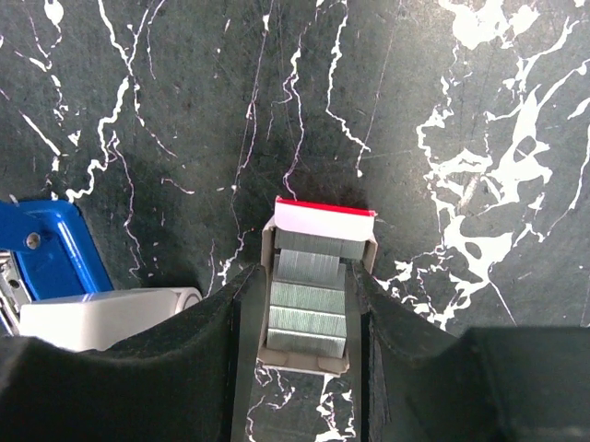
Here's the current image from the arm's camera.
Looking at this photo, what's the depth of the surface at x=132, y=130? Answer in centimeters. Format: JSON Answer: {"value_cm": 14.9}
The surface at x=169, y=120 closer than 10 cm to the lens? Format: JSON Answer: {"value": false}
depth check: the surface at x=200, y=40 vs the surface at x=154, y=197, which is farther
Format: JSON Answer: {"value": "surface at x=154, y=197"}
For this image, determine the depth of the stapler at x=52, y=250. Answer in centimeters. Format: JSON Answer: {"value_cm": 16.0}
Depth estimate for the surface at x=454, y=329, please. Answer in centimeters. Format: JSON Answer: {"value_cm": 17.3}
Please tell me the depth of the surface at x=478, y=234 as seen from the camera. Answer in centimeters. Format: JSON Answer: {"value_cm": 15.1}
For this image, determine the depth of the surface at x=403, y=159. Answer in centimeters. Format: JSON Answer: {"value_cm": 14.1}
